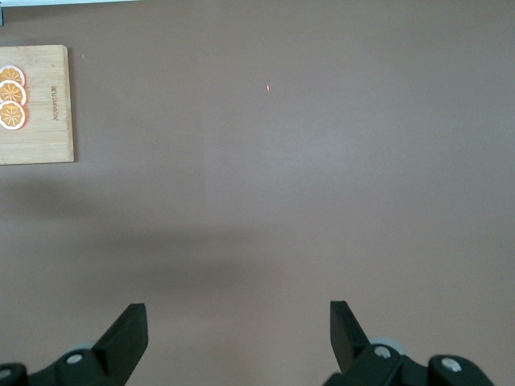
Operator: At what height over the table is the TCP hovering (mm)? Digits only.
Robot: 493
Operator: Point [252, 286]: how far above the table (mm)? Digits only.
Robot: 0
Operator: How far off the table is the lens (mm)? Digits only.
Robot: 653
